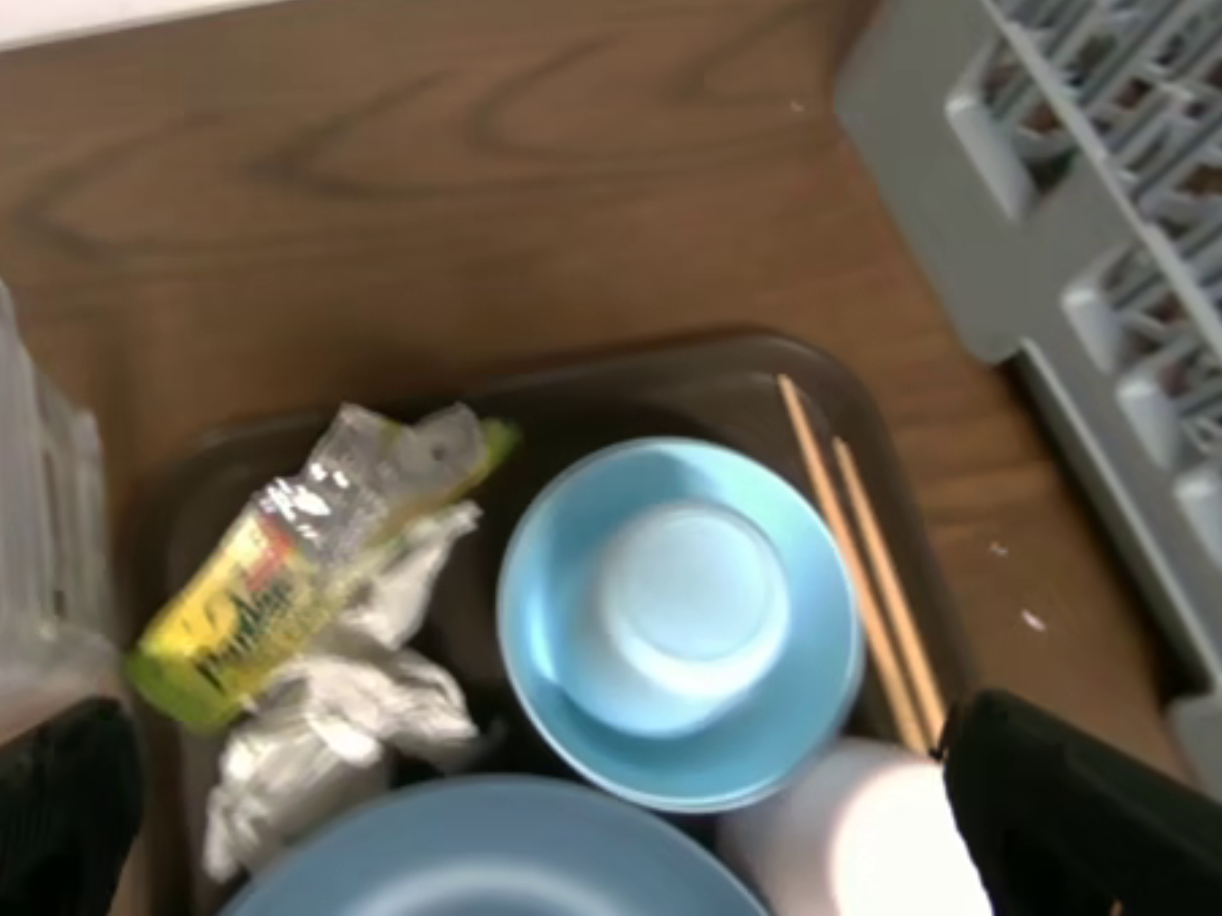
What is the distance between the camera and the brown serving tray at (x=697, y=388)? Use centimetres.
The camera sees the brown serving tray at (x=697, y=388) at a depth of 37.0 cm.
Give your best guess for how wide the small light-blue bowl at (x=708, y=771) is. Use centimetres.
To fit around the small light-blue bowl at (x=708, y=771), the fingers should spread 12.0 cm.
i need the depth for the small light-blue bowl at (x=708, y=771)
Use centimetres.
Relative to the camera, the small light-blue bowl at (x=708, y=771) sits at a depth of 27.3 cm.
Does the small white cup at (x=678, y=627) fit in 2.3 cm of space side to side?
No.
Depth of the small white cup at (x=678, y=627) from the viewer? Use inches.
The small white cup at (x=678, y=627) is at a depth of 9.7 in.
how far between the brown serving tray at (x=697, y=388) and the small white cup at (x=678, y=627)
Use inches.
The real-world distance between the brown serving tray at (x=697, y=388) and the small white cup at (x=678, y=627) is approximately 5.8 in.
